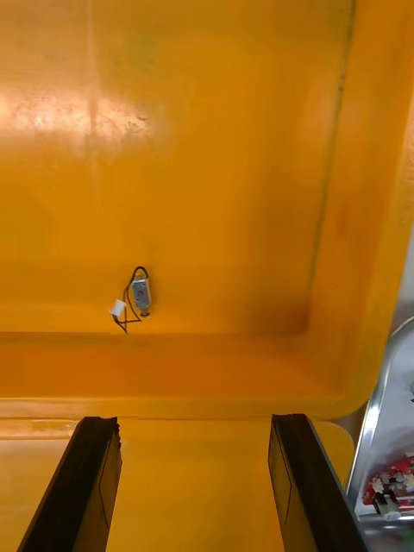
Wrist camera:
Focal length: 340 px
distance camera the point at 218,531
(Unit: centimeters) 32.1cm
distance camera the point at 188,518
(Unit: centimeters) 31.3cm
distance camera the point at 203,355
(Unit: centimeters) 23.6cm
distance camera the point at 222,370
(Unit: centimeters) 22.0cm
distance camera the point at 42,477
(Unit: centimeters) 28.9cm
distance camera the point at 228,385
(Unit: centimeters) 20.6cm
